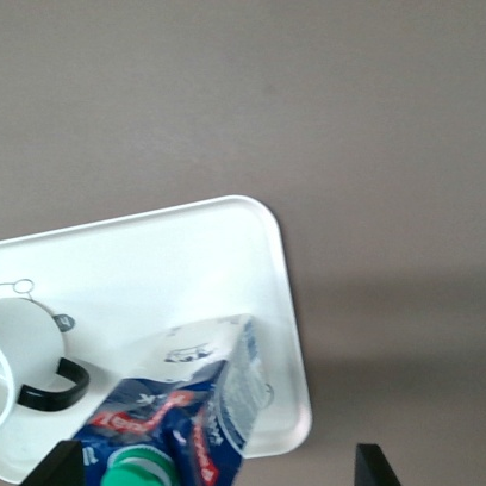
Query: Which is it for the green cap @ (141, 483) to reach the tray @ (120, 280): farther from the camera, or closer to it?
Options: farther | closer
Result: farther
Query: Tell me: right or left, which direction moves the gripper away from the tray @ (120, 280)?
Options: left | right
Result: right
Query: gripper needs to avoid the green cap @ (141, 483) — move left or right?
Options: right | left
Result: right
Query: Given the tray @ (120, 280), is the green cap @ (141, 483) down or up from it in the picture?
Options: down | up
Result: down
